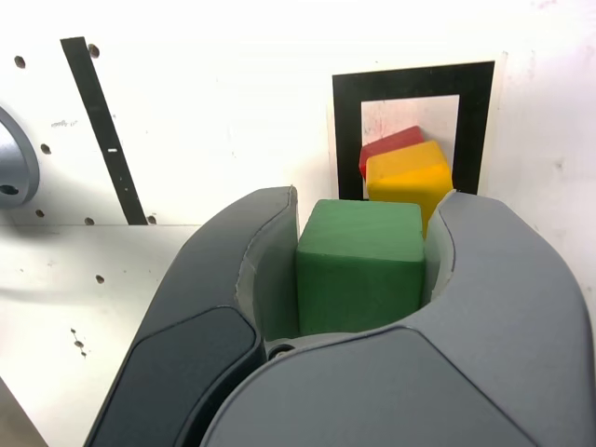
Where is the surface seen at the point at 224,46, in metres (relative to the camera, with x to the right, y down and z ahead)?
(-0.046, -0.117, 0.238)

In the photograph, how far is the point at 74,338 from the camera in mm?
420

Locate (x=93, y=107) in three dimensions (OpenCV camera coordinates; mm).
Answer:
(-154, -89, 276)

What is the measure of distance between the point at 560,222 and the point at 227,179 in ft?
0.801

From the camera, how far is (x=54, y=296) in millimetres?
390

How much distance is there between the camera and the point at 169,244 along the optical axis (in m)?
0.327

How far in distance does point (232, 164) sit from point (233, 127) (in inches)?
1.13

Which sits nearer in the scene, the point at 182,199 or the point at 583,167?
the point at 583,167

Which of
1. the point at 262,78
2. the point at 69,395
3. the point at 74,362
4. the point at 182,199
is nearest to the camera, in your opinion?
the point at 262,78

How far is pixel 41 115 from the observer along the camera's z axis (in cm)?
28.7

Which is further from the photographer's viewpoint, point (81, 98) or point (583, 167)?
point (81, 98)

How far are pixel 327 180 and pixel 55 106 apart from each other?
0.220 m

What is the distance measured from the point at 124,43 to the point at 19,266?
273 millimetres

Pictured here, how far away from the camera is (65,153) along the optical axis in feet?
0.983

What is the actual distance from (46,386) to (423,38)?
58.7 cm

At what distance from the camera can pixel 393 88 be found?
0.233 metres

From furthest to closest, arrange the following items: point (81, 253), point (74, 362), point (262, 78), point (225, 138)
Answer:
point (74, 362) → point (81, 253) → point (225, 138) → point (262, 78)

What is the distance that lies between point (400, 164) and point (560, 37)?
0.123 metres

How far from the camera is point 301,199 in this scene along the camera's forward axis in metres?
0.282

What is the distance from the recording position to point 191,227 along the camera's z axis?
31.4cm

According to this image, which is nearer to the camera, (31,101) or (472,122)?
(472,122)

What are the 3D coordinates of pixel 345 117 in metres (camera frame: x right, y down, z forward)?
(0.034, -0.072, 0.247)

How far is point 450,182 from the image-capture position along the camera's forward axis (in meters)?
0.171
